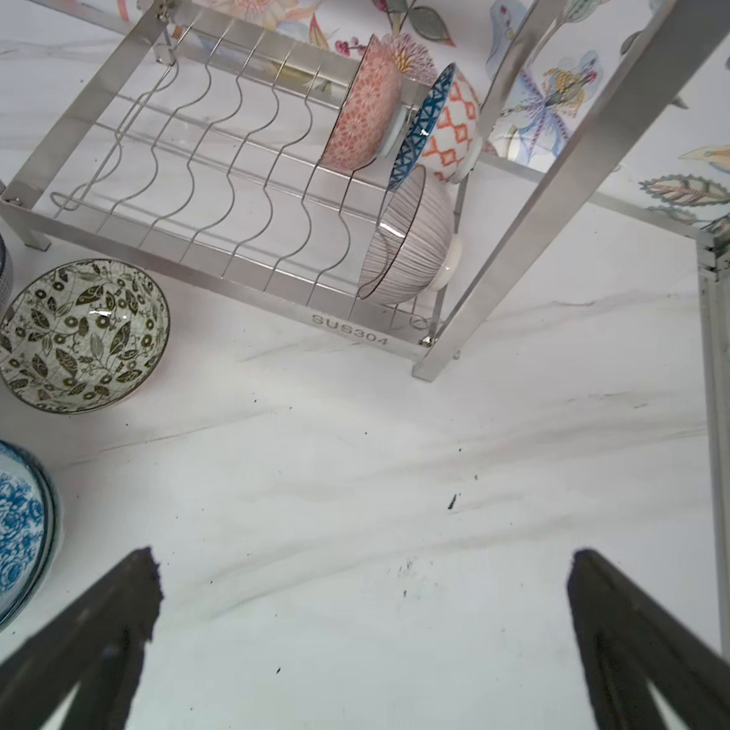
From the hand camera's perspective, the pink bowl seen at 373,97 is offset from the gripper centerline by 9.4 centimeters up.
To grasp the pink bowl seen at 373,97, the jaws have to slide right.
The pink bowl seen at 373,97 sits 36.0 centimeters from the camera.
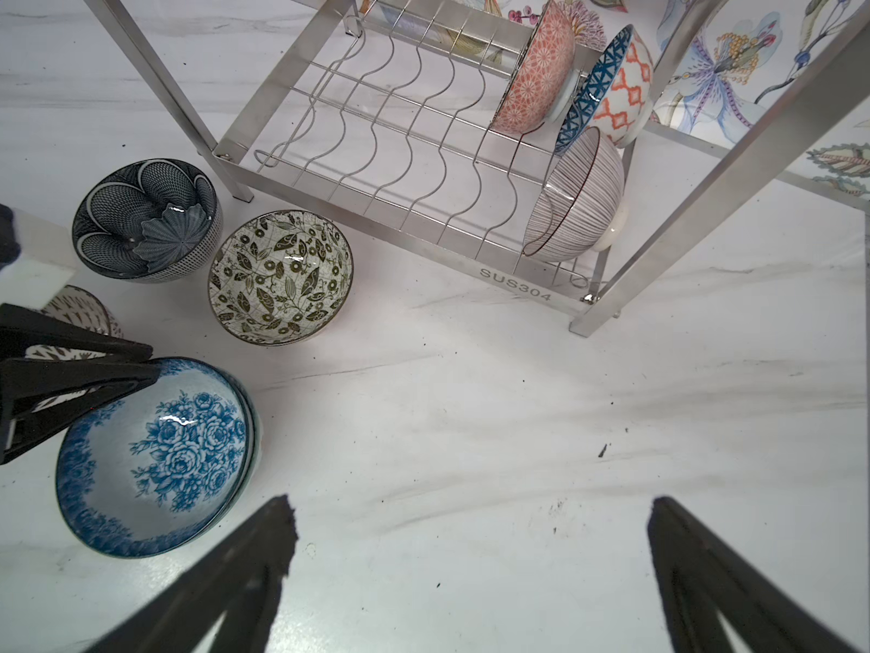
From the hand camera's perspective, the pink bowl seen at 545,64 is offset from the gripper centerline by 12.3 centimeters up.
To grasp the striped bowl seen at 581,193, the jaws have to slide right.
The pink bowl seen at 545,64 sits 32.2 centimeters from the camera.
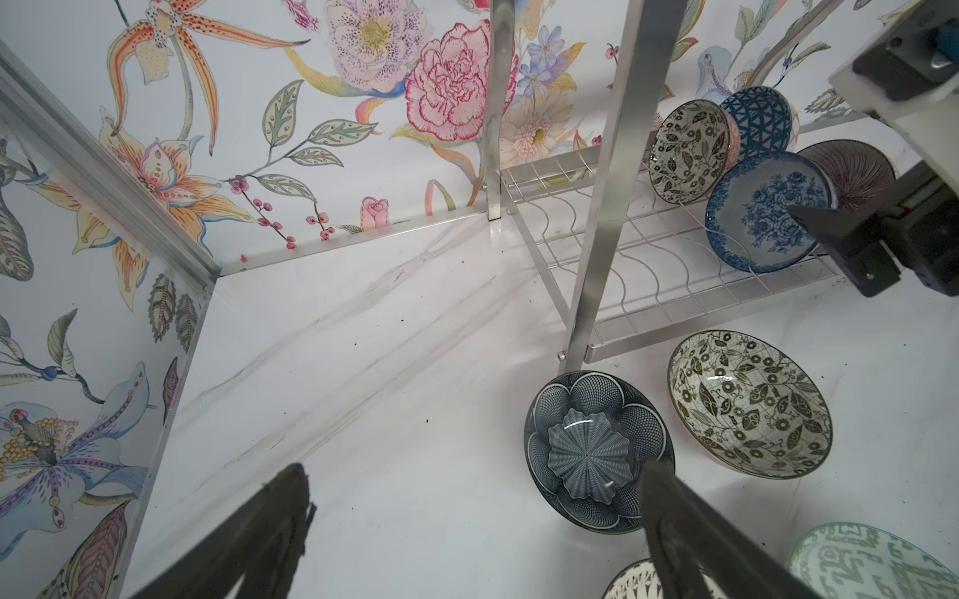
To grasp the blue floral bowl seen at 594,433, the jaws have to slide right.
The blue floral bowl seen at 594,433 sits 31.3 centimeters from the camera.
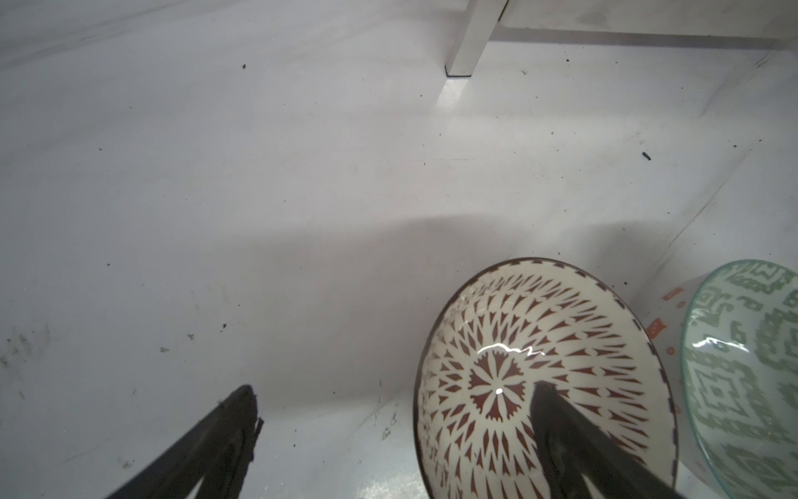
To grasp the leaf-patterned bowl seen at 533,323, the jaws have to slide right.
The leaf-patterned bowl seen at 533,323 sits 15.8 centimeters from the camera.
